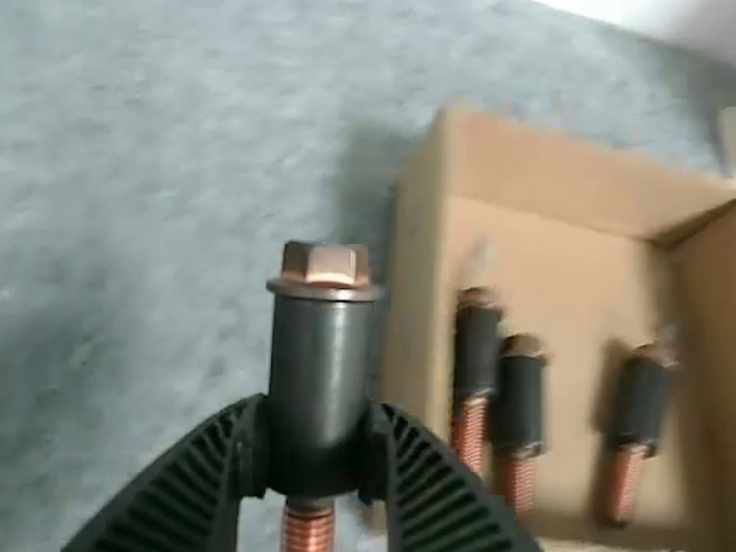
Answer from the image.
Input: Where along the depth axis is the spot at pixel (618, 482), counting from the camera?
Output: Estimated at 0.245 metres.
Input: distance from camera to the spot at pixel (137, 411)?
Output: Around 0.209 metres.
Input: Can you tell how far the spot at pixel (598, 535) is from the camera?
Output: That's 0.240 metres.
